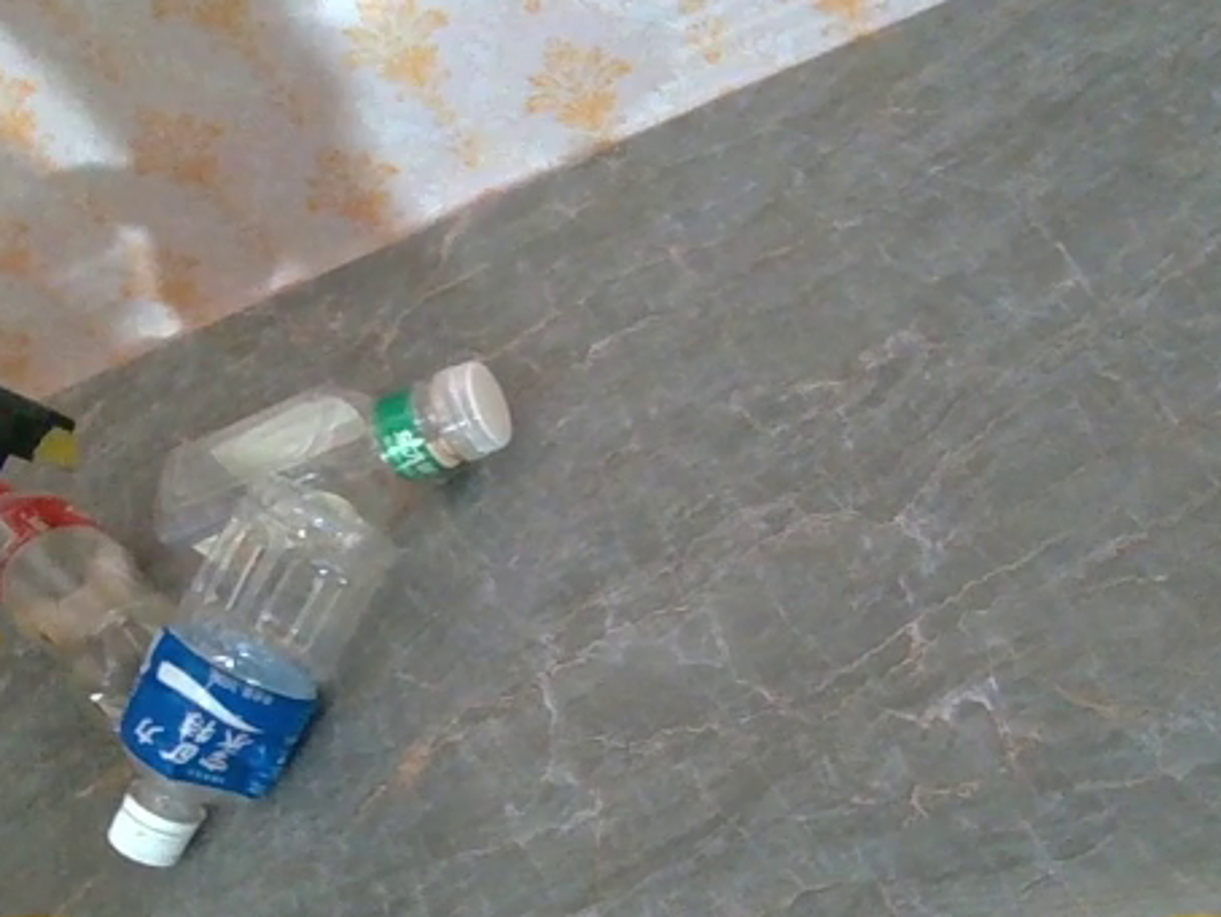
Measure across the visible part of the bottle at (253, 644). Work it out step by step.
Physical span ≈ 22.8 cm
Opposite edges: (116, 847), (433, 380)
Span in pixels = √((433 - 116)² + (847 - 380)²) = 564 px
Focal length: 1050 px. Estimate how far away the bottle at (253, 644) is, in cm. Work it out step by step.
Depth = focal length × physical span / span in pixels = 1050 × 22.8 / 564 = 42.4 cm
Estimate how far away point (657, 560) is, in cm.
41.1
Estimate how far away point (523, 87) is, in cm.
55.2
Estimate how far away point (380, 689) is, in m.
0.437
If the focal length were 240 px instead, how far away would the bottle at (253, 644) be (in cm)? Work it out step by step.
Depth = focal length × physical span / span in pixels = 240 × 22.8 / 564 = 9.7 cm
